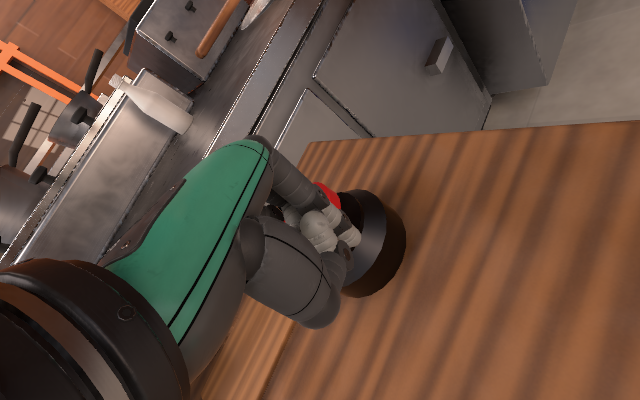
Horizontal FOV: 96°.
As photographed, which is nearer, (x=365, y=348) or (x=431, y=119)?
(x=365, y=348)

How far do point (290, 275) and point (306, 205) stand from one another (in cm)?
6.4

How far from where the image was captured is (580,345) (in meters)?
0.17

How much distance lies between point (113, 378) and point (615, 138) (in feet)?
0.97

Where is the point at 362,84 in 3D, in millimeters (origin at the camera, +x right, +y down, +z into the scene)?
(106, -288, 723)

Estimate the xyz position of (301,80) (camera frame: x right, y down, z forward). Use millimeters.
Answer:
(-40, -261, 633)

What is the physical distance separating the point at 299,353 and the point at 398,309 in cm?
12.7

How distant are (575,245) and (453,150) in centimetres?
13.3

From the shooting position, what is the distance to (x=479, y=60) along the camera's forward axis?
107.2 cm

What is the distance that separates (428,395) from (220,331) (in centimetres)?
19.9

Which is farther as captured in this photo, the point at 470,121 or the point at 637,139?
the point at 470,121

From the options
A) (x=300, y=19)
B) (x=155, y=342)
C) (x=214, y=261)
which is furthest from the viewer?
(x=300, y=19)

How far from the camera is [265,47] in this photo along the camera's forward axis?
1.776ft

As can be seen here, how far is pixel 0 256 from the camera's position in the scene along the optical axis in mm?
718

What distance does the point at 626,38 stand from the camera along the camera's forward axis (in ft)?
3.38

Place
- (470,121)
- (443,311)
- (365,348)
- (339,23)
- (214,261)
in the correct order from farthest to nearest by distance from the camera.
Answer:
1. (470,121)
2. (339,23)
3. (365,348)
4. (443,311)
5. (214,261)

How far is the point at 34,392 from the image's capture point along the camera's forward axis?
0.04 m

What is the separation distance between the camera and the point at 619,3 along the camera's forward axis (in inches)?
43.48

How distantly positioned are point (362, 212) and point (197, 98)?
79.3 centimetres

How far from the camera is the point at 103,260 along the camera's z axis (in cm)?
8.5

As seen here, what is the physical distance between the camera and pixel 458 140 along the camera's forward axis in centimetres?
29.2

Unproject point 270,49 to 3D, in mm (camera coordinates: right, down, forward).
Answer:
(-92, -281, 541)

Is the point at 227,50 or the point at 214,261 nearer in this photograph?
the point at 214,261
